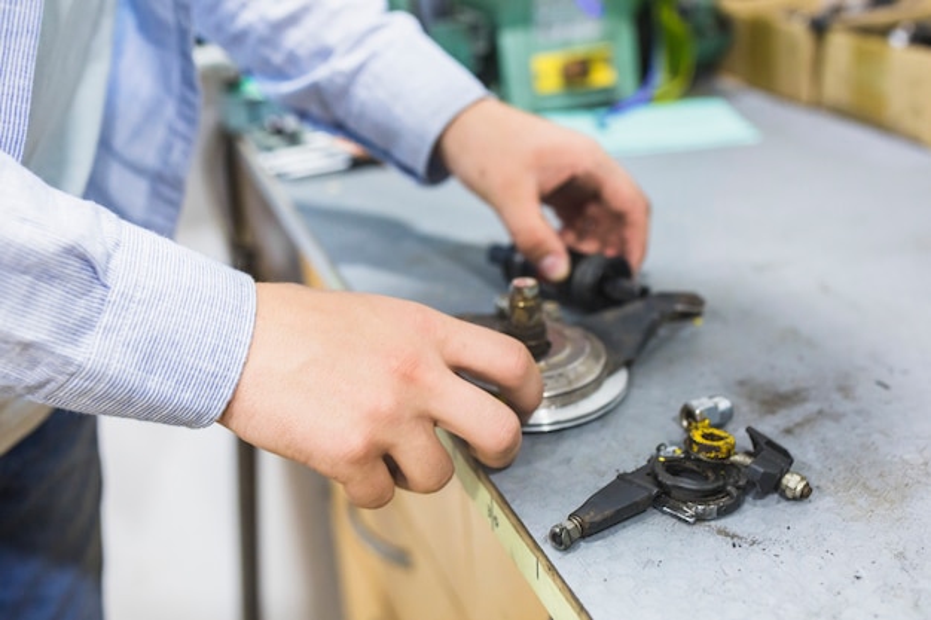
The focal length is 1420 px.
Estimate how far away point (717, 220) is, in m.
1.05
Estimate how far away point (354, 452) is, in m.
0.68
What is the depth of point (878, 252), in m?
0.96
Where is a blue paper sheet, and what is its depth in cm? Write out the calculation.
Pixel: (664, 127)
Edge pixels: (548, 118), (754, 127)
Apparent size = sqrt((754 - 548)**2 + (127 - 118)**2) = 206 px
Physical size ~ 19.0 cm
Depth = focal length * physical size / apparent size = 1420 * 19.0 / 206 = 131.0 cm
